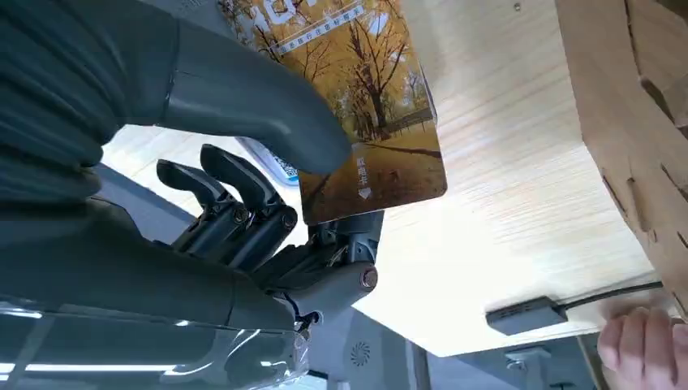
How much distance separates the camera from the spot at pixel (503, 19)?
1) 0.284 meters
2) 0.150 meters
2
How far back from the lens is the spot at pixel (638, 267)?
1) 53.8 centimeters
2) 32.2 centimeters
2
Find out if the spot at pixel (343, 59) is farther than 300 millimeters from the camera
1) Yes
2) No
2
